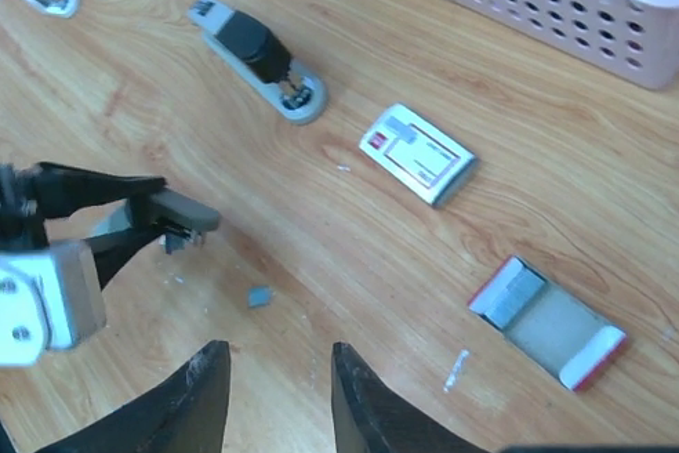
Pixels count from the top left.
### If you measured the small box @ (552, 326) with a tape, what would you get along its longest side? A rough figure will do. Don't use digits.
seventy millimetres

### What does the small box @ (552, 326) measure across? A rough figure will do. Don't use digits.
thirty-eight millimetres

